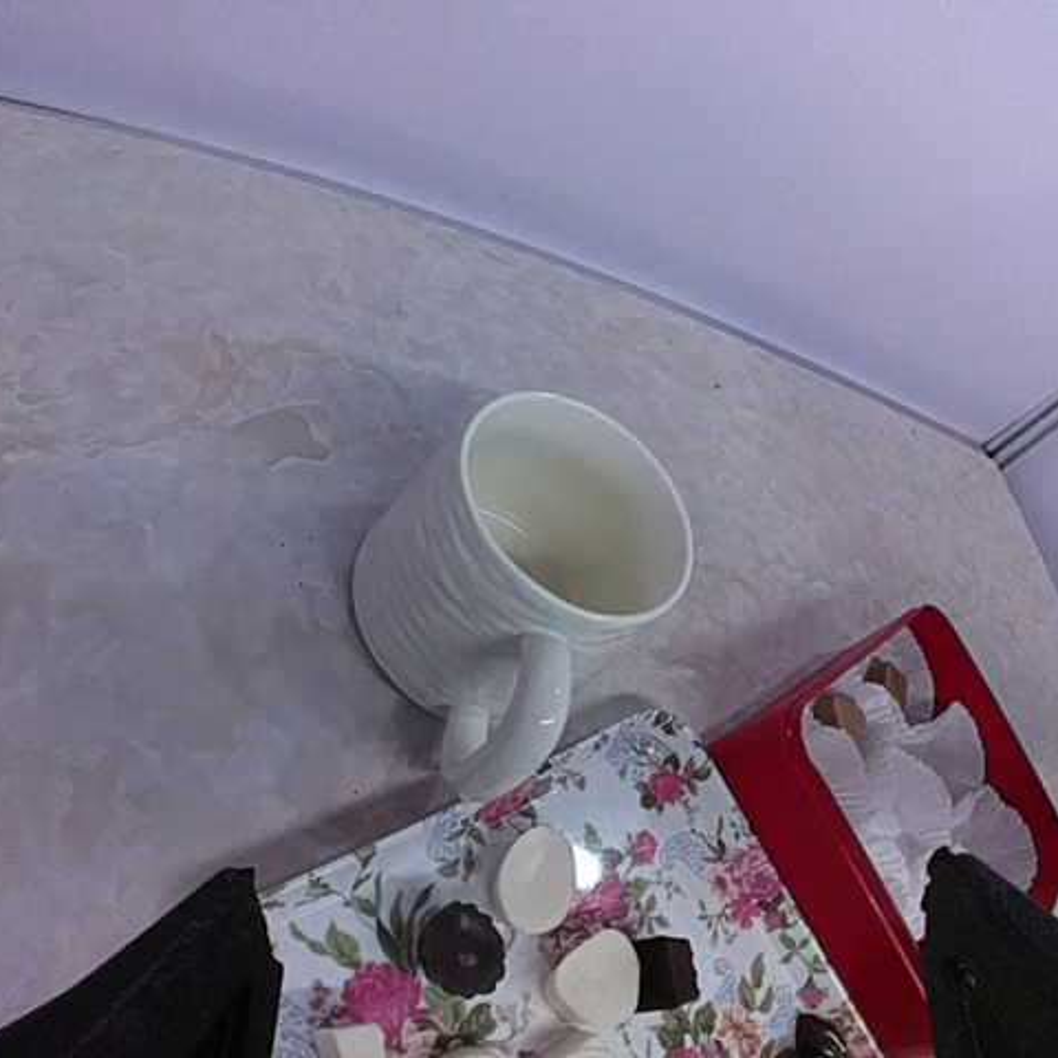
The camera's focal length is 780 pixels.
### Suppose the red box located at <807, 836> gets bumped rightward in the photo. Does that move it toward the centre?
no

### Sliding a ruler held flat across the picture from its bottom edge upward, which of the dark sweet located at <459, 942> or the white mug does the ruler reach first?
the dark sweet

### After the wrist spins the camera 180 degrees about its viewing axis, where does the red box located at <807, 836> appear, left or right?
left

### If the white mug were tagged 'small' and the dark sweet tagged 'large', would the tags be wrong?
yes

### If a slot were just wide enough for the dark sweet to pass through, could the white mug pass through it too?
no

